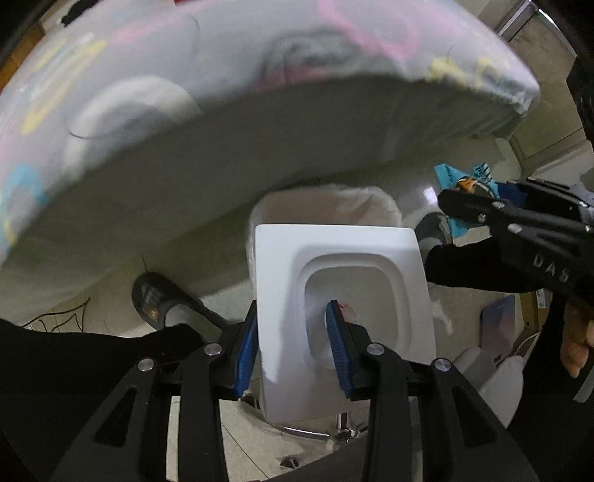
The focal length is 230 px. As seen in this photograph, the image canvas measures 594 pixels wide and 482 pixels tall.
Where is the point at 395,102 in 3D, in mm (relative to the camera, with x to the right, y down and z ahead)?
(95, -137, 165)

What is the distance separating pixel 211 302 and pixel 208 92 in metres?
0.471

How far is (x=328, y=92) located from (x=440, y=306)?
0.620 metres

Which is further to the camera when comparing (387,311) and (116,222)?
(116,222)

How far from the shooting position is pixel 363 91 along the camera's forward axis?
141 millimetres

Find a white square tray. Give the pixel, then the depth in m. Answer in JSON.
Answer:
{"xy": [345, 296], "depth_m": 0.125}

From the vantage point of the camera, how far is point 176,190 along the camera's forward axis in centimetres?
18.0

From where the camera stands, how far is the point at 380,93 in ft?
0.479

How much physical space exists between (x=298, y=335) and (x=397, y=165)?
0.642m

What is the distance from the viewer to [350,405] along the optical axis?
0.274 ft

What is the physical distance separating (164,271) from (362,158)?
49.3 centimetres

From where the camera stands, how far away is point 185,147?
5.22 inches

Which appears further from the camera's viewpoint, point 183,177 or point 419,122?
point 419,122

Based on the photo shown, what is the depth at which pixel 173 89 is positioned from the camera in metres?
0.092

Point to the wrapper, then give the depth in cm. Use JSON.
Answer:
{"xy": [456, 181], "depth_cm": 11.8}

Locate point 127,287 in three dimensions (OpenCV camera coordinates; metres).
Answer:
(-0.433, 0.099, 0.473)

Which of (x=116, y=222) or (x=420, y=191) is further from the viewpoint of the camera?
(x=420, y=191)

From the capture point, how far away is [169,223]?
23.8 centimetres

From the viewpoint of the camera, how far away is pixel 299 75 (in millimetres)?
116

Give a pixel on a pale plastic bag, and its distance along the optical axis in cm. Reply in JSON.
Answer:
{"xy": [327, 207], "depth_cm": 34.8}
